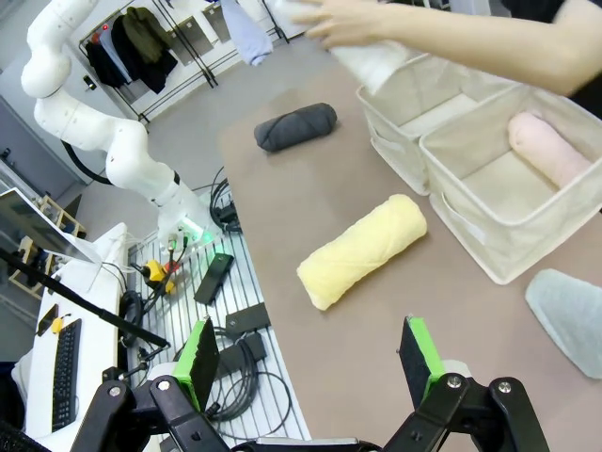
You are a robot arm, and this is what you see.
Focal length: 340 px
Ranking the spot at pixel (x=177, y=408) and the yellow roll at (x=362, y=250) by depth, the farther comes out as the yellow roll at (x=362, y=250).
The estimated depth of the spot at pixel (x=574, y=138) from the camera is 17.1 in.
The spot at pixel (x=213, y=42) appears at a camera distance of 143.2 in.
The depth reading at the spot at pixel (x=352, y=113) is 33.1 in.
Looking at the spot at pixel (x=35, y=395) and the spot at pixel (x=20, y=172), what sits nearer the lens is the spot at pixel (x=35, y=395).
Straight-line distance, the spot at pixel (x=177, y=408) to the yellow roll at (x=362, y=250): 17.8 in.
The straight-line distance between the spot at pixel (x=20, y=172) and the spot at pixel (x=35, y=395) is 175.6 in.
